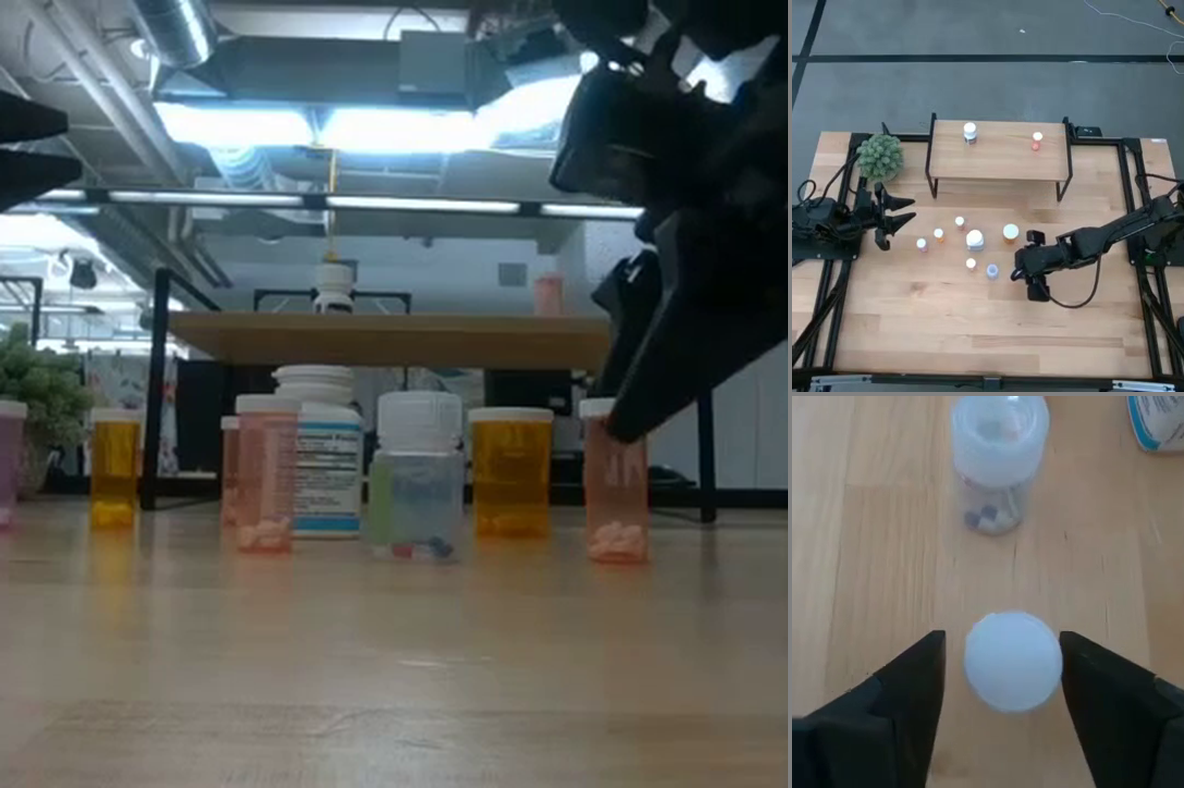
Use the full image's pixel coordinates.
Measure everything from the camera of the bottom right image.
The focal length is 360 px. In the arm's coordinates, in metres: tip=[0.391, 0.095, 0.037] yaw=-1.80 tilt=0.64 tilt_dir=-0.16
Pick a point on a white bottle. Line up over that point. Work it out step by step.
White bottle: pixel (1180, 422)
Where the gripper would land: (1004, 652)
Gap right in the image ~ 0.079 m
Gap up in the image ~ 0.101 m
Image right, in the arm's axes = (cos(yaw), sin(yaw)) = (cos(-1.80), sin(-1.80)) = (-0.227, -0.974)
Image up, in the arm's axes = (-sin(yaw), cos(yaw)) = (0.974, -0.227)
Move = gap right * image right + gap up * image up = 0.079 * (-0.227, -0.974) + 0.101 * (0.974, -0.227) = (0.080, -0.100) m
New position = tip + move = (0.391, 0.095) + (0.080, -0.100) = (0.471, -0.005) m
Distance to move = sqrt(0.080**2 + (-0.100)**2) = 0.128 m
Lined up before the move (within 0.02 m)? 0.128 >= 0.02, so no
